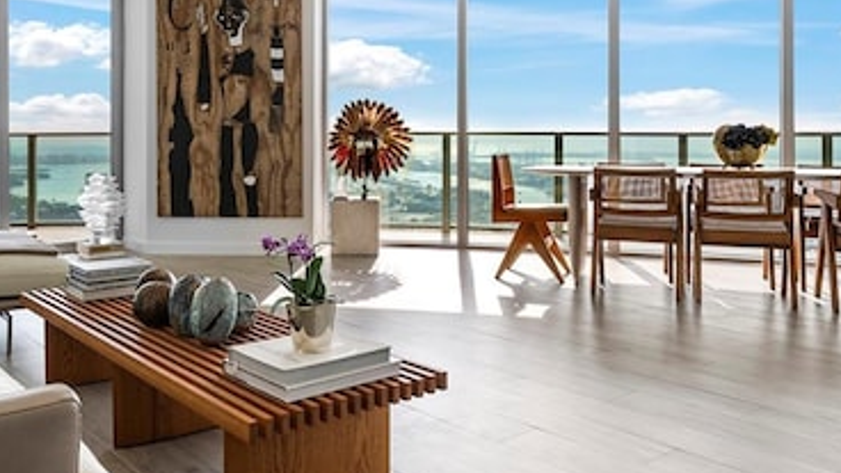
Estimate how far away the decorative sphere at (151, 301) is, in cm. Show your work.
Edge pixels: (152, 281), (152, 328)
Physical size ≈ 15.4 cm
Apparent size = 328 − 281 = 47 px
Focal length ≈ 810 px
Depth = focal length × physical size / apparent size = 810 × 15.4 / 47 = 265.4 cm
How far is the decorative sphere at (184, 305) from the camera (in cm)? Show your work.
Edge pixels: (189, 273), (177, 334)
Physical size ≈ 19.4 cm
Apparent size = √((189 − 177)² + (334 − 273)²) = 62 px
Depth = focal length × physical size / apparent size = 810 × 19.4 / 62 = 253.5 cm
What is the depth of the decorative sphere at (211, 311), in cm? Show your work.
Edge pixels: (215, 277), (215, 345)
Physical size ≈ 20.6 cm
Apparent size = 345 − 277 = 68 px
Depth = focal length × physical size / apparent size = 810 × 20.6 / 68 = 245.4 cm
